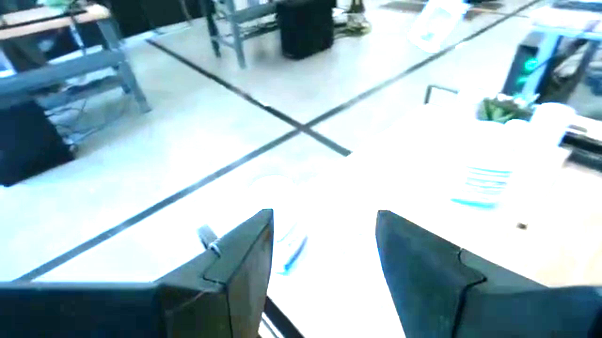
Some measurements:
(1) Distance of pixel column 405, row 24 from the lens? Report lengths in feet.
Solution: Maybe 13 feet.
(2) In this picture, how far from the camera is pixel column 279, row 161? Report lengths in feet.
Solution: 7 feet.
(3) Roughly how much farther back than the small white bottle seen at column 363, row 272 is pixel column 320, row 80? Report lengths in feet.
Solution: 9 feet, approximately.
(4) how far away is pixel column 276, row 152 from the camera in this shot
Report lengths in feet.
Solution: Close to 7 feet.
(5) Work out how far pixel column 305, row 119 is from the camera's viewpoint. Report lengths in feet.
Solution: Approximately 8 feet.
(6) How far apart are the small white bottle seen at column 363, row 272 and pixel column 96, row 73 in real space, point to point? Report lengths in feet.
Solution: Estimated: 11 feet.
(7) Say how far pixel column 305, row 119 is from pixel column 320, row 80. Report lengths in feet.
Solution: roughly 2 feet
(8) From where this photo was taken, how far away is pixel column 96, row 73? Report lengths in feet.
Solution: Looks like 9 feet.
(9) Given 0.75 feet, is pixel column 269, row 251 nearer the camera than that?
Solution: Yes.
